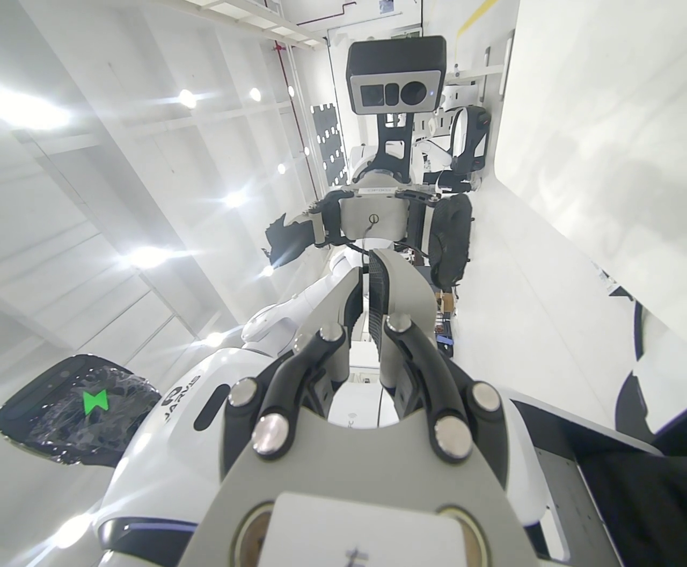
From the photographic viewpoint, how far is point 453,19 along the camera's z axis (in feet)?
11.332

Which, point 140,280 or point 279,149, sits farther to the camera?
point 279,149

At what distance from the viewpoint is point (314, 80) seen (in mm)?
5849

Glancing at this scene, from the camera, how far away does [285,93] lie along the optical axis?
5756 mm

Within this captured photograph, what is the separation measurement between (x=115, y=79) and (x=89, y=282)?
101.27 inches

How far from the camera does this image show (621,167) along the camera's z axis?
0.234 m

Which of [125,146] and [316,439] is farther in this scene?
[125,146]

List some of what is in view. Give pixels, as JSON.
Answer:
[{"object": "zip tie", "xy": [370, 229]}]

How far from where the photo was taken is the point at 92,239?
295.5 cm

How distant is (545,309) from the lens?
158.1cm

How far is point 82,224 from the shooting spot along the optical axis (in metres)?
2.880

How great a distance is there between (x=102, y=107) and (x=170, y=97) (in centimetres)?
93.2

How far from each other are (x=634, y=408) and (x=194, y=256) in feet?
15.978

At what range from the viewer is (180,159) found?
12.243 ft

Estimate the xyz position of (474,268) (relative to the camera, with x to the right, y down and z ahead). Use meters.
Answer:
(1.467, 0.041, 3.162)

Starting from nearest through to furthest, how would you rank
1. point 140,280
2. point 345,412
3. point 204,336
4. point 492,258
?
point 345,412
point 492,258
point 140,280
point 204,336

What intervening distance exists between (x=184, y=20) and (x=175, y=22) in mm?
192

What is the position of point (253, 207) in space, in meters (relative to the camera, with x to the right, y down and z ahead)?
(-2.333, -1.215, 5.031)
